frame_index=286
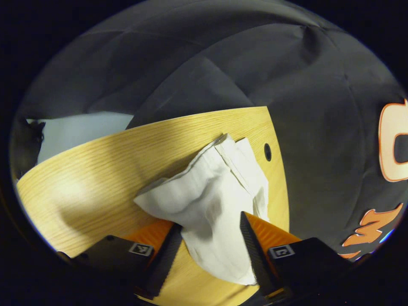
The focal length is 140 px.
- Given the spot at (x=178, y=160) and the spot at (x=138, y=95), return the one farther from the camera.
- The spot at (x=138, y=95)
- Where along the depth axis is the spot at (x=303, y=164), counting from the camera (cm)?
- 38.1 centimeters
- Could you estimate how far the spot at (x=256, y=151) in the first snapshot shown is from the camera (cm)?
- 31.3 centimeters
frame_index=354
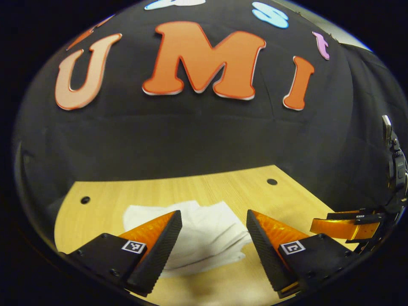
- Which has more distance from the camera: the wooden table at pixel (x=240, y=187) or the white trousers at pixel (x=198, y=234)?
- The wooden table
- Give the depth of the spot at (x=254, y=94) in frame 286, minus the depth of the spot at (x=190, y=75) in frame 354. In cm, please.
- 8.4 centimeters
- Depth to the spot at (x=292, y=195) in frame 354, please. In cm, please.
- 45.6 centimeters
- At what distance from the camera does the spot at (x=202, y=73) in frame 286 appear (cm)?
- 35.0 centimeters
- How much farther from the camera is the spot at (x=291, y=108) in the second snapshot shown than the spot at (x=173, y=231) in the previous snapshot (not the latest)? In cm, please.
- 32.3 centimeters
